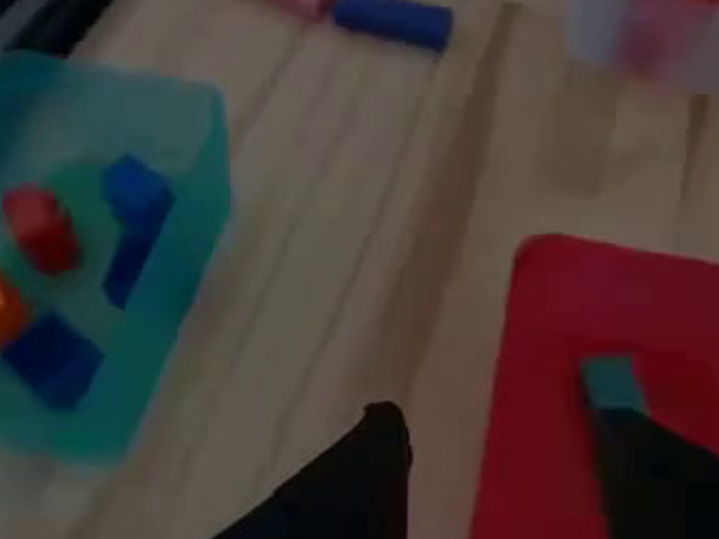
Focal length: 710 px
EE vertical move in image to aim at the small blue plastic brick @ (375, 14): up
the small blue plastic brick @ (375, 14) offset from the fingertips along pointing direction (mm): 401
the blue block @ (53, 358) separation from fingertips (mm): 282
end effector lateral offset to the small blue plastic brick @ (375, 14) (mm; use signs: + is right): -57
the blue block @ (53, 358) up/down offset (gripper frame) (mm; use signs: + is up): -70
